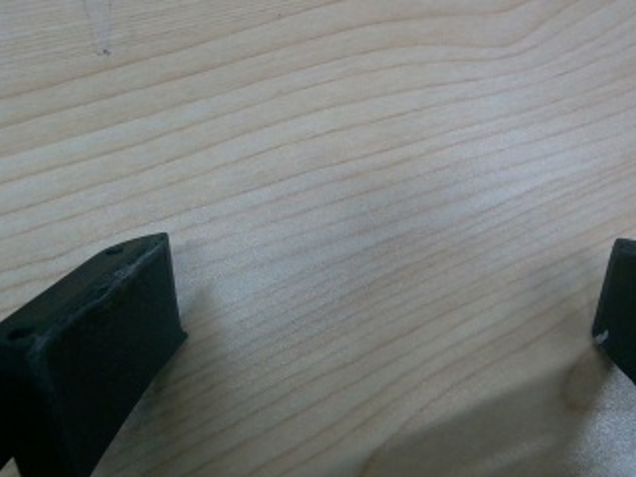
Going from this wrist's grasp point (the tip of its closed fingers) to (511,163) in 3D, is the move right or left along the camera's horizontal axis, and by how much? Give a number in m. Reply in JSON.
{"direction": "right", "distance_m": 0.034}

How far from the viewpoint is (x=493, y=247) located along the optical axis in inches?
3.94

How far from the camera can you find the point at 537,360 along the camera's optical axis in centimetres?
8.6

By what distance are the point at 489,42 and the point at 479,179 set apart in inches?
1.99

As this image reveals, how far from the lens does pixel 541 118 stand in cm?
11.6

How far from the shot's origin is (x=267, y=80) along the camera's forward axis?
129 mm

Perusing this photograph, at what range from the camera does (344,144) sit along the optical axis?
4.64 inches

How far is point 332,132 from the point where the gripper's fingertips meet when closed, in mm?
40

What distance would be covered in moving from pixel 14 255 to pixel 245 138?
0.209ft

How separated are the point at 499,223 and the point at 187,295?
0.076 meters

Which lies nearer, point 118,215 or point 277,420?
point 277,420

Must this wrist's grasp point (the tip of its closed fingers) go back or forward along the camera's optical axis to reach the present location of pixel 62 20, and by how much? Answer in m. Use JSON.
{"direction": "forward", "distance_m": 0.029}

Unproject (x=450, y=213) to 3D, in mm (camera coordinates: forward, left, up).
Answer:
(105, -33, 6)

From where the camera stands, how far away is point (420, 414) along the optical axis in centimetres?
8.4

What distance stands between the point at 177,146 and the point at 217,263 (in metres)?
0.038

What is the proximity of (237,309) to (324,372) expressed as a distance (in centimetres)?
2.5

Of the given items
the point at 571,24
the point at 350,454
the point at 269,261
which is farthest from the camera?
the point at 571,24

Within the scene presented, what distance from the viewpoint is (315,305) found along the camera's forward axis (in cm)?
9.8

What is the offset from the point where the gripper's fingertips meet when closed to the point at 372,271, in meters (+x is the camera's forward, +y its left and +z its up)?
(-0.012, 0.004, 0.000)

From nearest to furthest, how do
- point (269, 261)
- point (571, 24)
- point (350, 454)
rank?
point (350, 454) < point (269, 261) < point (571, 24)

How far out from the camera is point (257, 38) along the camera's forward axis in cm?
13.5

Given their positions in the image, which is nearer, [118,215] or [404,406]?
[404,406]

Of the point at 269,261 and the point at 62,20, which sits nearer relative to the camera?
the point at 269,261

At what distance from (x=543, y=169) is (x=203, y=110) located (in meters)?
0.095

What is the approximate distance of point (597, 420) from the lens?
78 mm

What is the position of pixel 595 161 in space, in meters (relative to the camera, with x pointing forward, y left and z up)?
(0.108, -0.073, 0.020)

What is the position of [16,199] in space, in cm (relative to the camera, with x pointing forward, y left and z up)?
(11.7, 7.8, 1.0)
